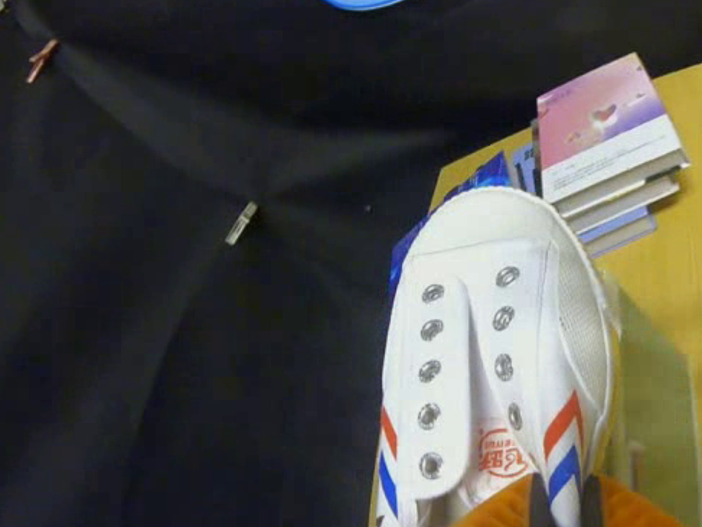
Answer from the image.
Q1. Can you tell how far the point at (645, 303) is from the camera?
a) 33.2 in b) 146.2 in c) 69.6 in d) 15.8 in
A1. d)

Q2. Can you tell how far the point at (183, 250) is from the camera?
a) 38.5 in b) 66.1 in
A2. a)

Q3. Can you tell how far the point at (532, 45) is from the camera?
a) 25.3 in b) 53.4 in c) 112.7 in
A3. a)

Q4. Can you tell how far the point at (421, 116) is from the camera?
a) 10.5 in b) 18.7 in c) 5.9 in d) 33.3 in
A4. d)

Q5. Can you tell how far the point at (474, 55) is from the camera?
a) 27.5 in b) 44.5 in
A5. a)

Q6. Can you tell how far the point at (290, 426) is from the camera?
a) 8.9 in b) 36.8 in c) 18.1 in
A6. b)

